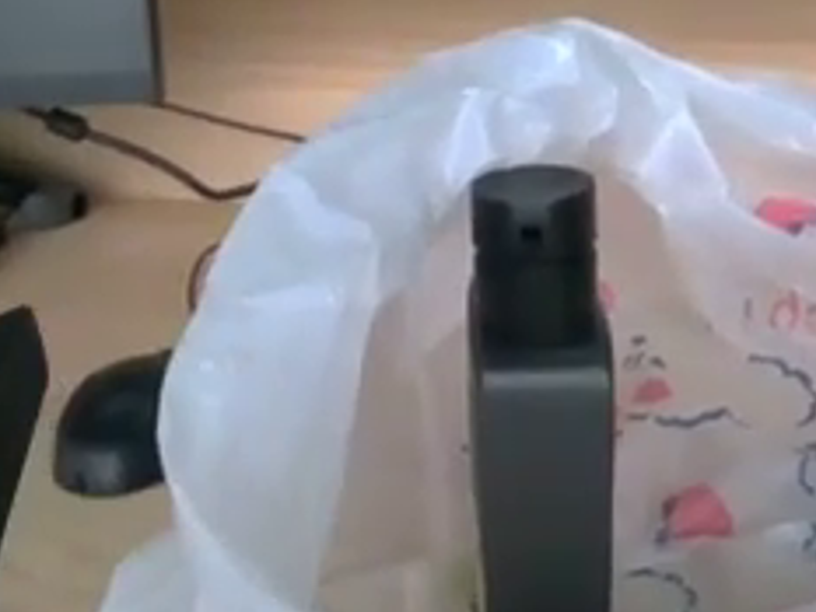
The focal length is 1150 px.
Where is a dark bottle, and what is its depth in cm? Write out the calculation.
Pixel: (544, 459)
Opposite edges: (471, 421), (614, 421)
Size in pixels = 614 - 471 = 143 px
True size ≈ 3.5 cm
Distance from the camera = focal length * true size / size in pixels = 1150 * 3.5 / 143 = 28.1 cm
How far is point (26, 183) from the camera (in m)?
0.754
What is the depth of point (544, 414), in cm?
28.2
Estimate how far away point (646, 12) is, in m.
0.581
